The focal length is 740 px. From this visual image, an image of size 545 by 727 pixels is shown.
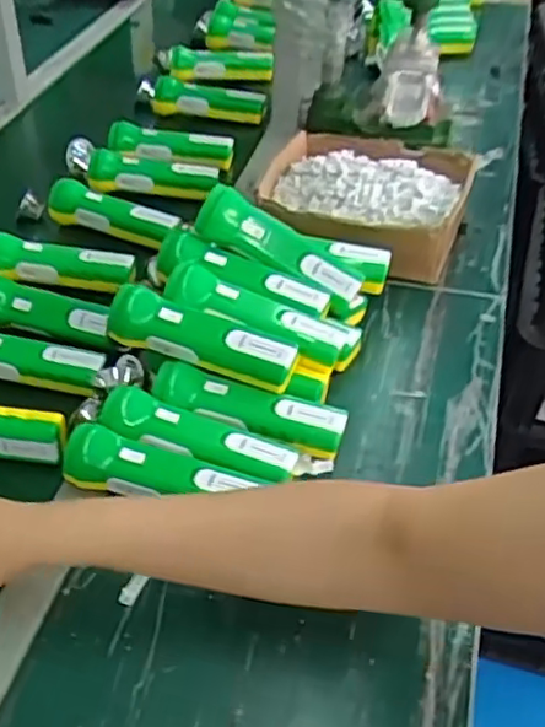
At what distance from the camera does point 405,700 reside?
47.5cm

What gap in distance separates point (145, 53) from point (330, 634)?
60.30 inches

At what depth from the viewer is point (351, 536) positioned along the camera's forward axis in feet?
1.529

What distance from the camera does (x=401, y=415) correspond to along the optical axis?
2.306ft

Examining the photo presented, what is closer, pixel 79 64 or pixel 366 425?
pixel 366 425

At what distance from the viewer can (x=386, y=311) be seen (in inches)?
33.25

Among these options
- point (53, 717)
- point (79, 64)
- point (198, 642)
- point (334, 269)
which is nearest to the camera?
point (53, 717)

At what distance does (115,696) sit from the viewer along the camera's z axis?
0.456 metres

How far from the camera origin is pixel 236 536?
468 millimetres

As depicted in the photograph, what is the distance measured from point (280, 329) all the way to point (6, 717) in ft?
1.284

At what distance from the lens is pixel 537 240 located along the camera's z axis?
3.738 feet

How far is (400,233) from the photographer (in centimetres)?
85.6

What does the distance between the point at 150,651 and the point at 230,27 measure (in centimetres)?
135.1

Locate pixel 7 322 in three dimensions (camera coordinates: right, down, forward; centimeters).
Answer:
(-27.4, -4.1, 75.5)

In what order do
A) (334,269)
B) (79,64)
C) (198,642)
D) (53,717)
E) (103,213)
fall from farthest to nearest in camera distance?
(79,64) → (103,213) → (334,269) → (198,642) → (53,717)

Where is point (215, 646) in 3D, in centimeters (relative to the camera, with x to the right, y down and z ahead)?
(-3.9, 20.0, 49.5)

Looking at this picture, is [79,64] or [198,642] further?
[79,64]

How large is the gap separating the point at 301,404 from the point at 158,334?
138 mm

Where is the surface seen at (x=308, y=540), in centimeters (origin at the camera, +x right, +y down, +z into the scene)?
(2.3, 11.5, 46.9)

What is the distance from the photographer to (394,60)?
1.176 m

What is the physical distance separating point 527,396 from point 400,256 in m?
0.281

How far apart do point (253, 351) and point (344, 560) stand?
232 millimetres
